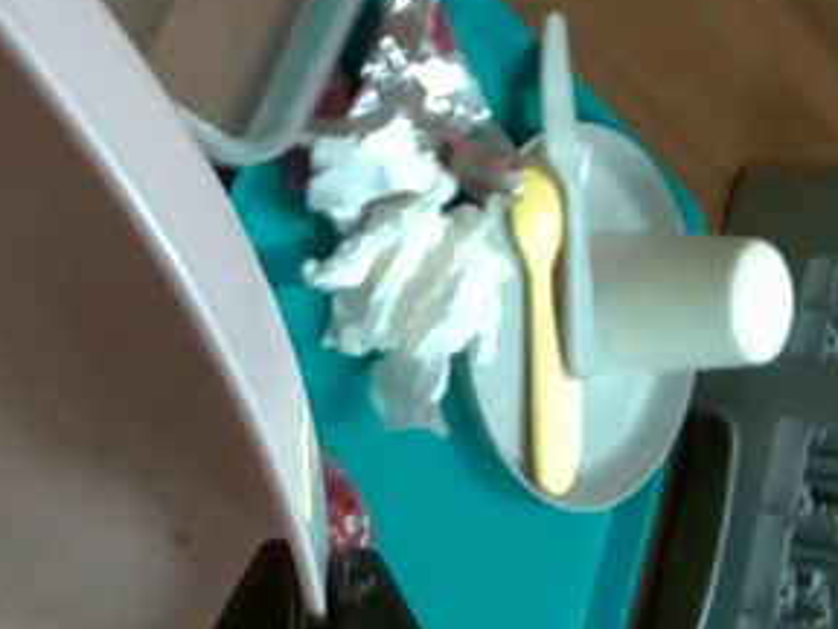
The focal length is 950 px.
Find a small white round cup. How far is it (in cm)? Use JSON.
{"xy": [693, 292], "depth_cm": 43.1}
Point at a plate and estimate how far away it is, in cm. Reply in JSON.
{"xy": [635, 403], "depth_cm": 50.2}
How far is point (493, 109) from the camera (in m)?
0.450
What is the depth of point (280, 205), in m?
0.370
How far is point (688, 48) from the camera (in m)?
0.566
